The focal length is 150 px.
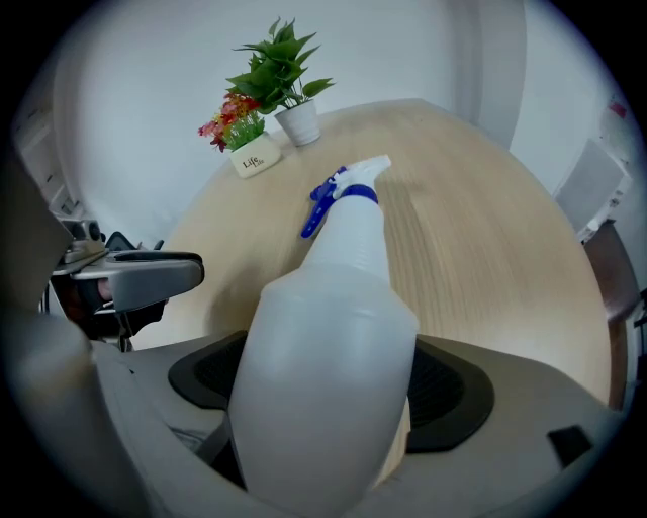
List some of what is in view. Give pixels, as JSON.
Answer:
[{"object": "spray bottle", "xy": [339, 253]}]

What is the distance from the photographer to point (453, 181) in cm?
18.3

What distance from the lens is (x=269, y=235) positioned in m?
0.239

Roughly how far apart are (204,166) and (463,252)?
1.489 metres

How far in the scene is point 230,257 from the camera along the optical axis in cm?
24.6

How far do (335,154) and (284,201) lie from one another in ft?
0.566

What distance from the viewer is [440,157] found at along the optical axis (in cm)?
22.0

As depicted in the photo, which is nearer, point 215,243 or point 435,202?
point 435,202

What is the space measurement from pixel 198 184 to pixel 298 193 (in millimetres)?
1325

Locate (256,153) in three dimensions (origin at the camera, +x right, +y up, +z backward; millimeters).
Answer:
(-186, 300, -361)

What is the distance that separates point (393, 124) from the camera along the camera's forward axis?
0.341 metres

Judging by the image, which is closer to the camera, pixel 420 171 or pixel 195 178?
pixel 420 171

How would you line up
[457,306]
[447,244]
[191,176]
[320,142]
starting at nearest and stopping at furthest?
[457,306] → [447,244] → [320,142] → [191,176]

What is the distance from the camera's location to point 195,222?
1.382ft

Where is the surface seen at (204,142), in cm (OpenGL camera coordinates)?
(-80.0, 80.0, -73.2)

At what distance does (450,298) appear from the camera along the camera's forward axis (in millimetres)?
117

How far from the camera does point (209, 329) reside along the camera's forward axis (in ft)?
0.598

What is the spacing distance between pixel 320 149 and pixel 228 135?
25.8 cm
